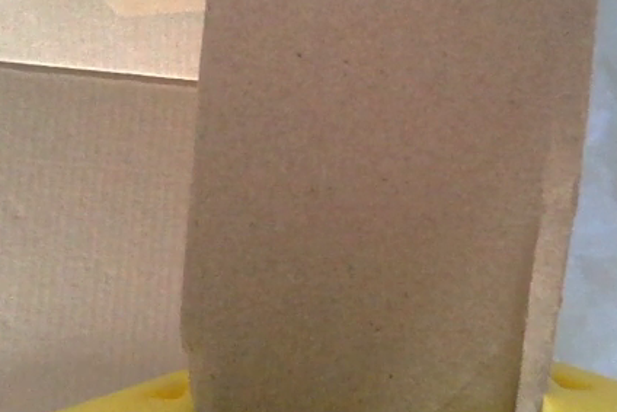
Guess how far the box at (384, 179) is from the lens. In cm, please. Answer in JSON. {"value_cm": 6.9}
What is the up/down distance the TCP must travel in the tool frame to align with the box at (384, 179) (cm)? Answer in JSON. Positive means up. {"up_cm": 4.1}
How far apart sideways are the gripper tips and the box at (384, 179), and in what direction (cm)? Answer in JSON. Use signs: + is right. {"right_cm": 0.3}
